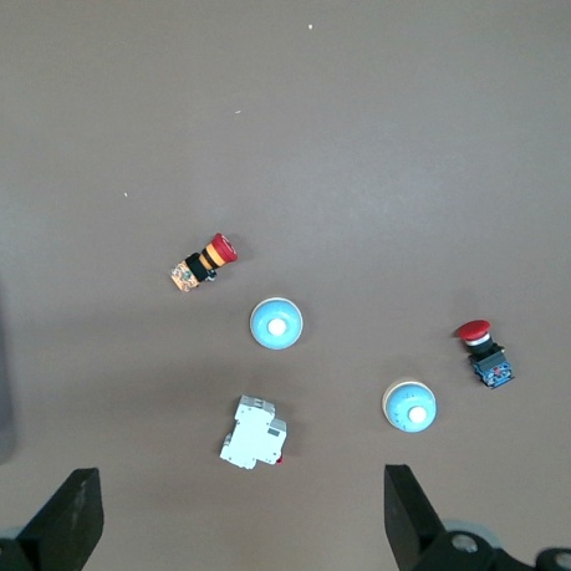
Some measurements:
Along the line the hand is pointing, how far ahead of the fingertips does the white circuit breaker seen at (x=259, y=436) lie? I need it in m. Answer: about 0.398m
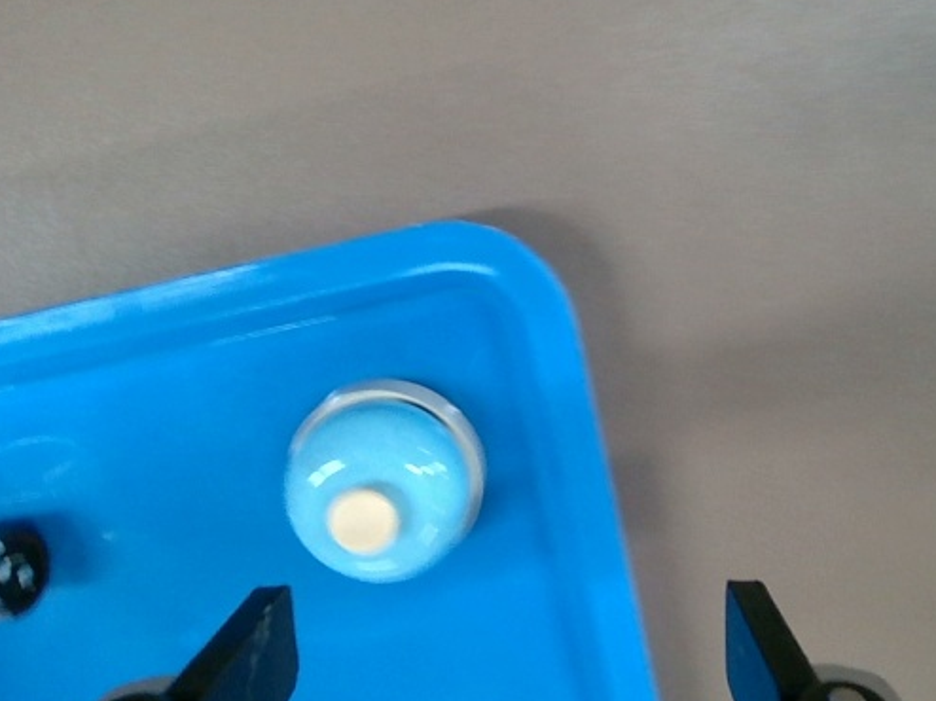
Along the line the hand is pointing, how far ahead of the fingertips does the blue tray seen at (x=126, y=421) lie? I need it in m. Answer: about 0.092m
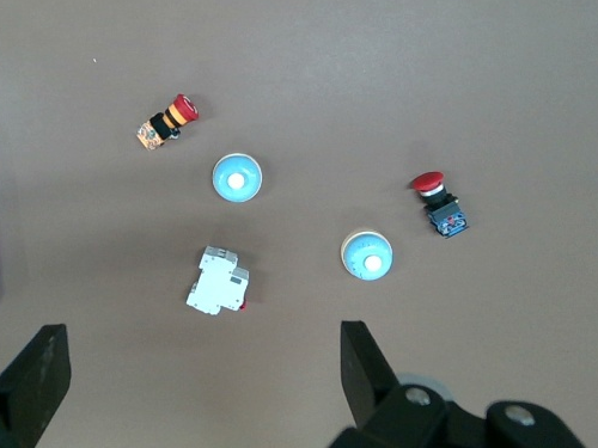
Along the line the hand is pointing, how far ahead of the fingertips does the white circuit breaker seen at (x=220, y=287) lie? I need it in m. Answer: about 0.411m
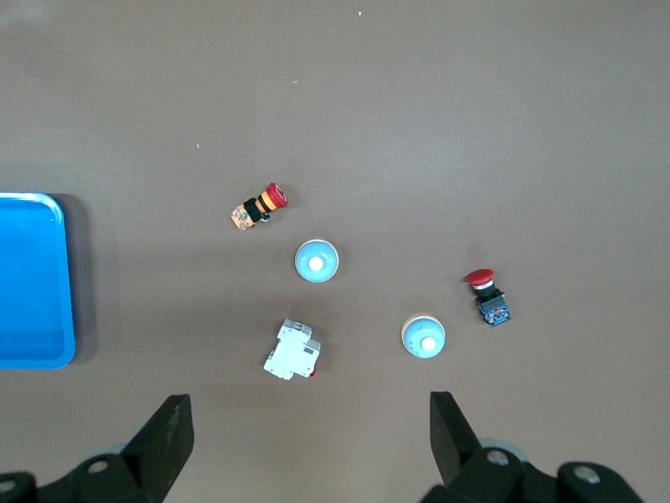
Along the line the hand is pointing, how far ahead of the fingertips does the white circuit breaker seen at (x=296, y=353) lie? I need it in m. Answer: about 0.410m
